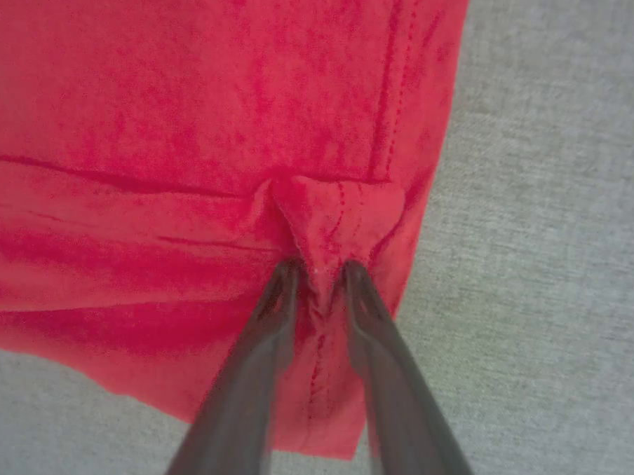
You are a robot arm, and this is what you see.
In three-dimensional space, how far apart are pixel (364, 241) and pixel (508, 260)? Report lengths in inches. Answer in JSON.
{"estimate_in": 1.7}
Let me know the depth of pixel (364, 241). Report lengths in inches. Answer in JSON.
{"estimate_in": 3.7}
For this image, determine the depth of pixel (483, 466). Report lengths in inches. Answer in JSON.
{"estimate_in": 4.7}
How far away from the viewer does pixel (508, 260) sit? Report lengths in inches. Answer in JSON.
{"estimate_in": 3.9}
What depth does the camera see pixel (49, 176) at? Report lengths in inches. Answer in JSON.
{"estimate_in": 3.9}
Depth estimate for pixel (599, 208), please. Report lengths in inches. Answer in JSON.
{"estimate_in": 3.7}
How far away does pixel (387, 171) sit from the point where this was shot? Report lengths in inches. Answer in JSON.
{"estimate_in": 3.6}
